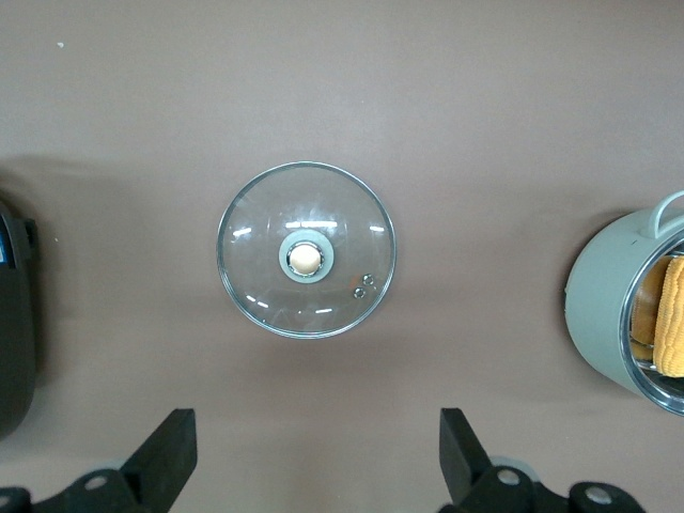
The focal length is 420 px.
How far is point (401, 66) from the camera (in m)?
0.53
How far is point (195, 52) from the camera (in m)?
0.52
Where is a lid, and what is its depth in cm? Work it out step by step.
Position in the image: (307, 248)
Opposite edges: (243, 187), (369, 313)
Span in the image = √((369 − 243)² + (313 − 187)²) = 178 px
Physical span ≈ 23.8 cm
Distance from the camera = focal length × physical span / span in the image = 420 × 23.8 / 178 = 56.2 cm
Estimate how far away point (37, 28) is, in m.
0.51
